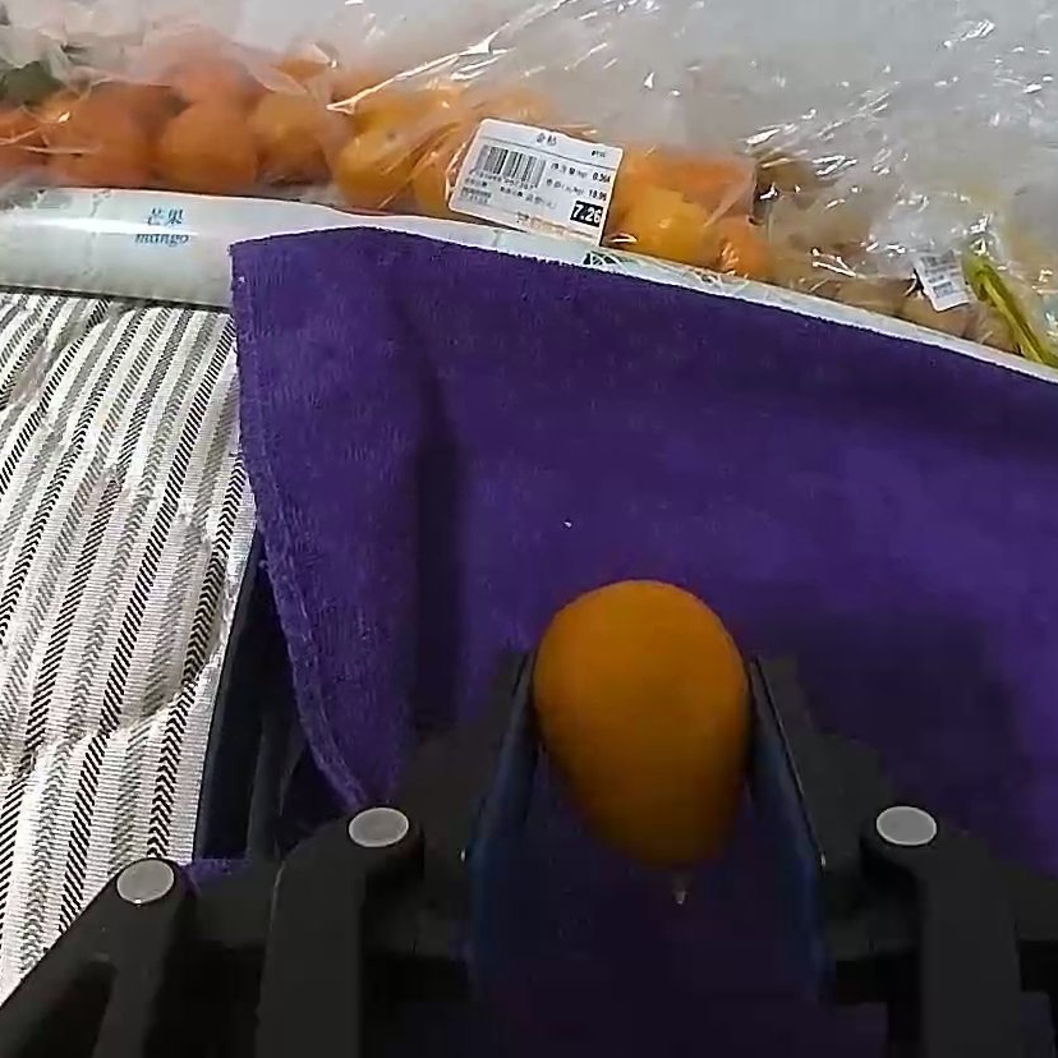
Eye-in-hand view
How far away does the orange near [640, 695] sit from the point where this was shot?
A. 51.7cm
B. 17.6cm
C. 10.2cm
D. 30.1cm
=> C
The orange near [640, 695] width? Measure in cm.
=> 2.9cm.
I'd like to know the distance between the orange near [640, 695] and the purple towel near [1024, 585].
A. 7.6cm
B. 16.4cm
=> B
